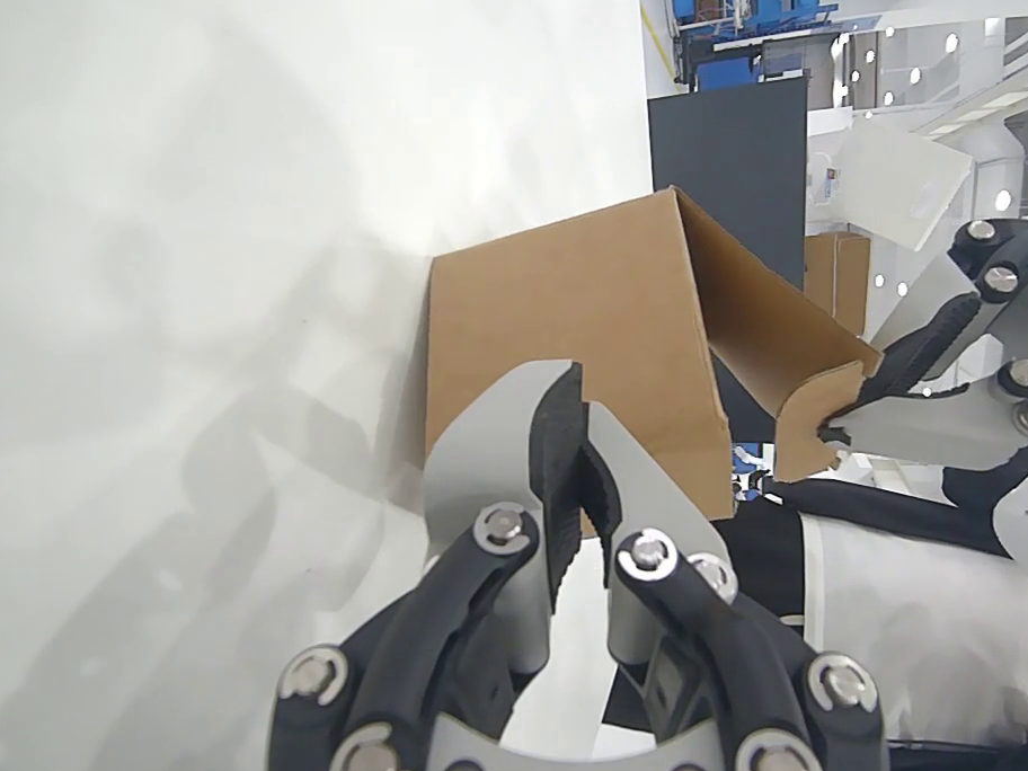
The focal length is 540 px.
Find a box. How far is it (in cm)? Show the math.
Location: (631, 292)
Edge pixels: (429, 290), (857, 391)
Size in pixels = √((857 − 429)² + (391 − 290)²) = 440 px
Actual size ≈ 13.0 cm
Distance = focal length × actual size / size in pixels = 540 × 13.0 / 440 = 16.0 cm
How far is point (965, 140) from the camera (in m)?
6.31
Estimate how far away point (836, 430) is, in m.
0.14
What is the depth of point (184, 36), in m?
0.10
